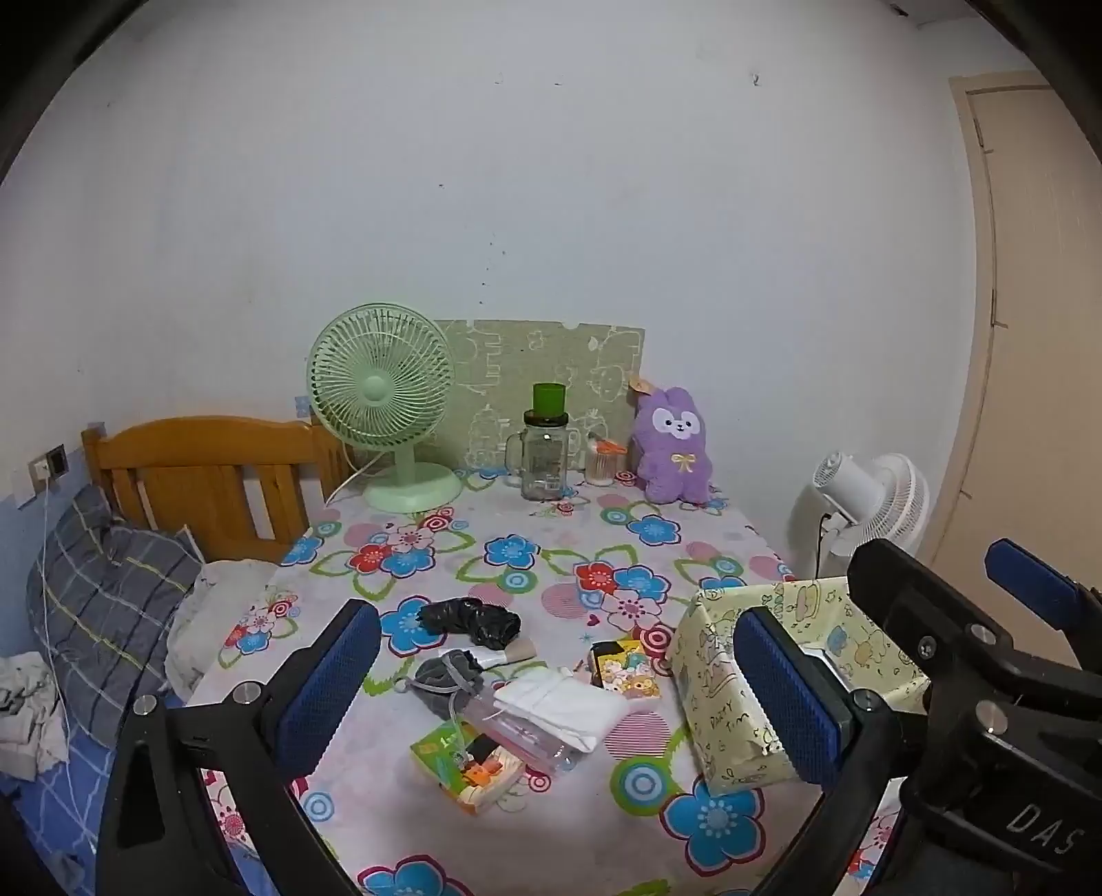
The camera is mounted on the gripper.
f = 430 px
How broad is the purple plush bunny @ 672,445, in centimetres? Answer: Looks like 13.0 cm.
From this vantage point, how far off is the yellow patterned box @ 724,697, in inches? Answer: Maybe 9.7 in.
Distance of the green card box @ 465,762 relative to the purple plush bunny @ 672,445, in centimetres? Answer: It's about 58.4 cm.
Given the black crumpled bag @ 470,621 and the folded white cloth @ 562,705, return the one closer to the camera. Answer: Pretty sure it's the folded white cloth.
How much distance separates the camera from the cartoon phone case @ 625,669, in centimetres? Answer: The depth is 34.9 cm.
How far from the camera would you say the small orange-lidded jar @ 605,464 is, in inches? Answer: The depth is 29.6 in.
